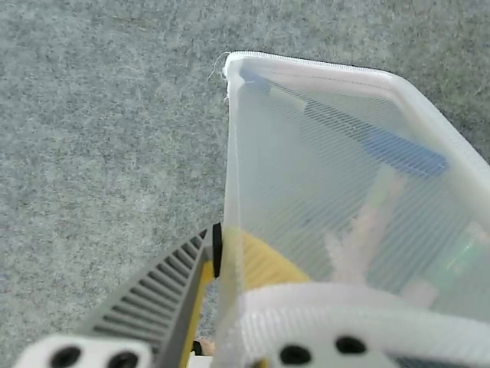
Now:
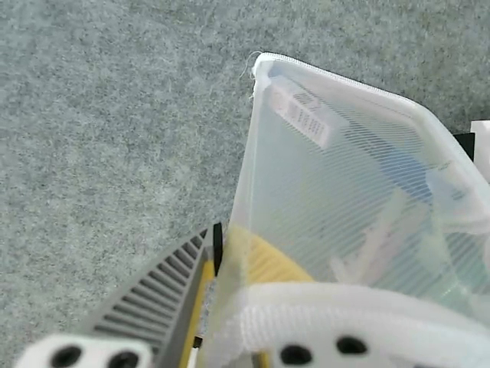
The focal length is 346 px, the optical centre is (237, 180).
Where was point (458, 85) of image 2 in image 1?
[431, 63]
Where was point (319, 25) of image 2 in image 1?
[282, 18]
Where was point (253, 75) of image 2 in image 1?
[224, 75]
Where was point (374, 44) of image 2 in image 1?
[340, 31]
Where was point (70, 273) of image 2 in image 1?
[61, 288]
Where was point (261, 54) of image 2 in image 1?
[230, 53]
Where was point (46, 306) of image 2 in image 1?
[40, 322]
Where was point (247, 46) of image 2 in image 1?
[212, 46]
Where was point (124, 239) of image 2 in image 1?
[109, 250]
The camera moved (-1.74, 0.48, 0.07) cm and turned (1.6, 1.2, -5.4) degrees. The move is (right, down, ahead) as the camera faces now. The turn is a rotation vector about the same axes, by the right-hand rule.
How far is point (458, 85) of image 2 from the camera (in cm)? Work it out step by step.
Match in image 1: (431, 63)
Lens distortion: small
Without the rotation = (431, 63) rotated by (-1.6, -1.2, 5.4) degrees = (430, 93)
Parallax in x = 430 − 458 = -28 px
Pixels from centre = 430 − 237 = 193 px
Depth = (focal length × move right − pixels from centre × move ahead) ÷ parallax = (346 × (-1.74) − 193 × 0.07) ÷ (-28) = (-602.04 − 13.51) ÷ (-28) = -615.55 ÷ (-28) = 22.0 cm
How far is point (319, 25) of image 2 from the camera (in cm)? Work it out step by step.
Match in image 1: (282, 18)
Lens distortion: small
Without the rotation = (282, 18) rotated by (-1.6, -1.2, 5.4) degrees = (289, 35)
Parallax in x = 289 − 319 = -30 px
Pixels from centre = 289 − 237 = 52 px
Depth = (focal length × move right − pixels from centre × move ahead) ÷ parallax = (346 × (-1.74) − 52 × 0.07) ÷ (-30) = (-602.04 − 3.64) ÷ (-30) = -605.68 ÷ (-30) = 20.2 cm
